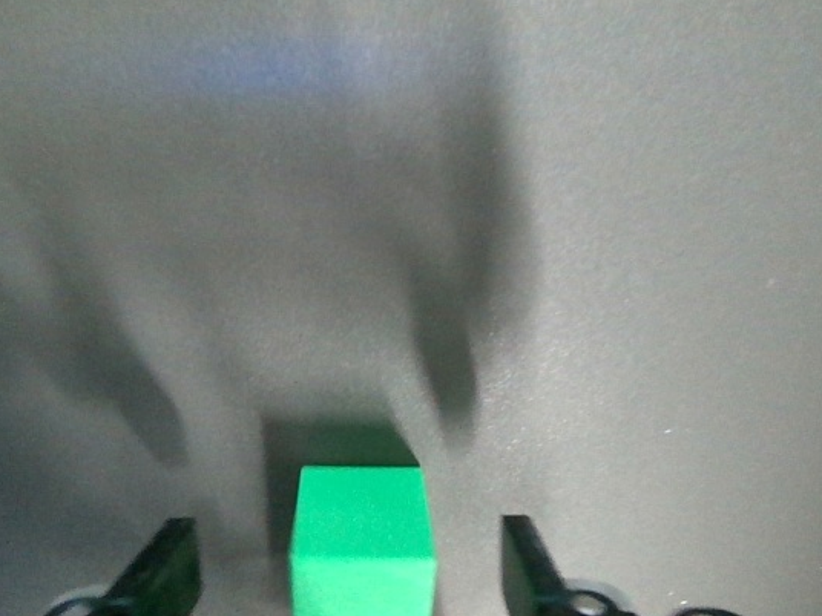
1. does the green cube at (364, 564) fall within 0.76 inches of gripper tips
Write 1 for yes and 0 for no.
0
